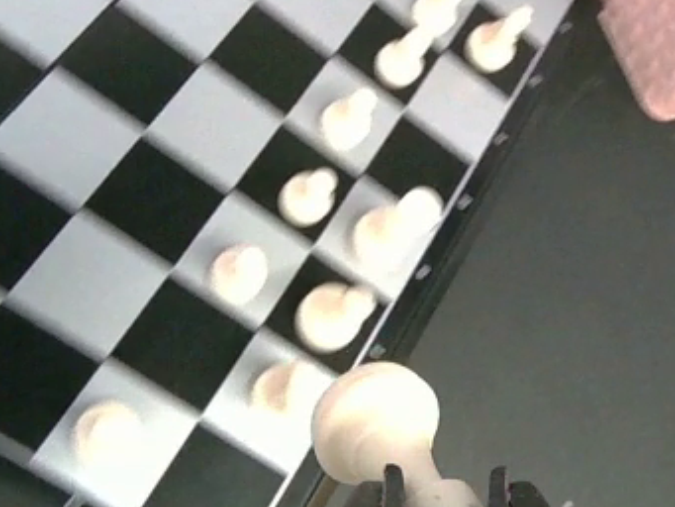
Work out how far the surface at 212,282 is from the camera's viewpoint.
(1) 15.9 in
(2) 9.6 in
2
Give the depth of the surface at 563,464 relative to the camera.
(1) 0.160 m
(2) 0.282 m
2
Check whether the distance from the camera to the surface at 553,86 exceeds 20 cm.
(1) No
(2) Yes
2
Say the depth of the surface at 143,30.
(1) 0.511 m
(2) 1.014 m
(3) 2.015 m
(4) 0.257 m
4
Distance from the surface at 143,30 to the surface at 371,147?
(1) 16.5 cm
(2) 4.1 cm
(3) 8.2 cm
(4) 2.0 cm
3
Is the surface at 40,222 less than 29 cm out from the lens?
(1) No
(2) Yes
2
